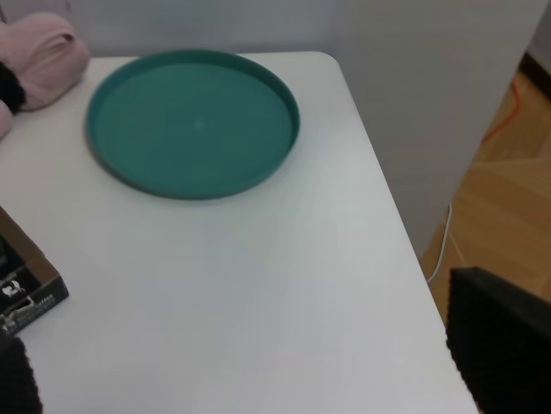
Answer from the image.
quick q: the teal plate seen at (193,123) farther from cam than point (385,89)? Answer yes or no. no
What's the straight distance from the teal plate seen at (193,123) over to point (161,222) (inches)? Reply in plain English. ~4.7 in
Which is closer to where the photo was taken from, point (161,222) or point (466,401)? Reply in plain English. Point (466,401) is closer.
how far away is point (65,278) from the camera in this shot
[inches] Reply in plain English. Approximately 15.4 in.
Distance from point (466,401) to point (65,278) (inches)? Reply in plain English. 11.7 in
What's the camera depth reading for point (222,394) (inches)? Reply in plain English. The depth is 13.7 in.
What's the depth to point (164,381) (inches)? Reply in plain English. Roughly 13.8 in from the viewpoint.
